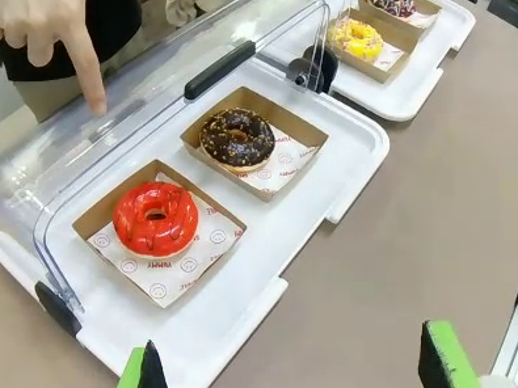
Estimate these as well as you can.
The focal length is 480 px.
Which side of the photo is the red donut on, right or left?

left

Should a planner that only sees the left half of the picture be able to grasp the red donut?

yes

